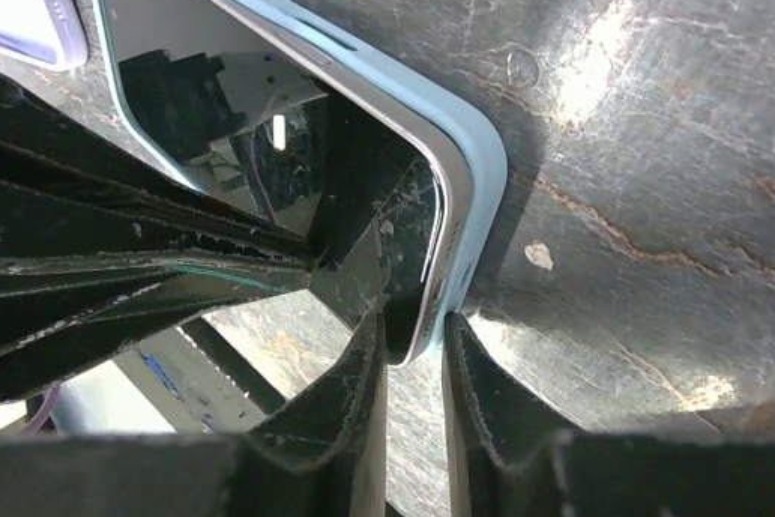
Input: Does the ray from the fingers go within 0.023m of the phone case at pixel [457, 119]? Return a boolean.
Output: False
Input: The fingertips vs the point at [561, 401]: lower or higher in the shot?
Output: The fingertips are higher in the shot.
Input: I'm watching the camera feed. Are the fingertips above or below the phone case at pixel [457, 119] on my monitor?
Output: In the picture, the fingertips are below the phone case at pixel [457, 119].
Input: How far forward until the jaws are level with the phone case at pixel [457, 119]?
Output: 0.015m ahead.
